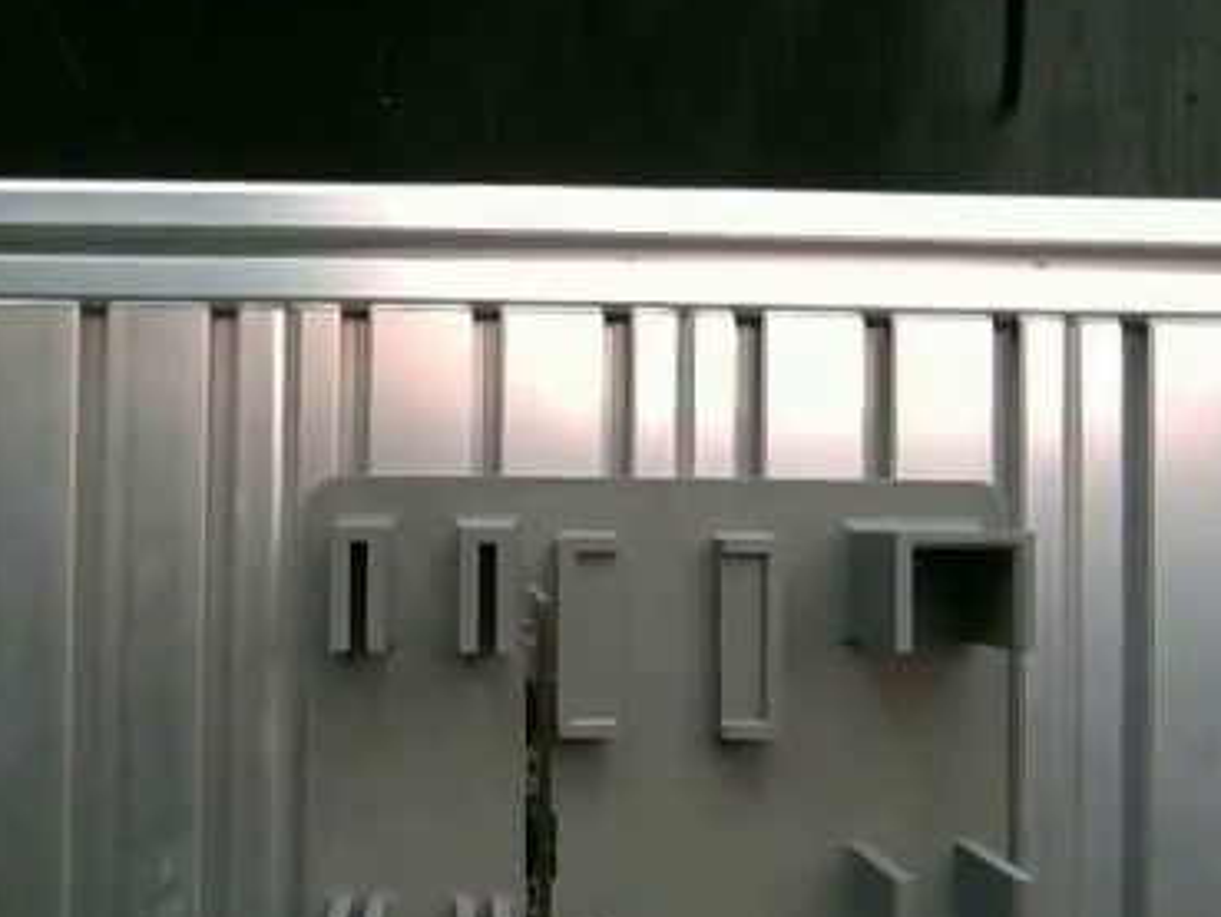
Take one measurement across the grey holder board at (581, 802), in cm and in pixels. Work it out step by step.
Real size ≈ 20.7 cm
Endpoints: (310, 795), (1008, 813)
Size in the image = √((1008 − 310)² + (813 − 795)²) = 698 px
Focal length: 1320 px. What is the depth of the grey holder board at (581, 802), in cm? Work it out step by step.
Depth = focal length × real size / size in the image = 1320 × 20.7 / 698 = 39.1 cm
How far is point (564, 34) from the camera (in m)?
1.217
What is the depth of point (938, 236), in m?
0.397
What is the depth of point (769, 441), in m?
0.395
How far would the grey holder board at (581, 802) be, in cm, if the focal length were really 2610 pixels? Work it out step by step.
Depth = focal length × real size / size in the image = 2610 × 20.7 / 698 = 77.4 cm
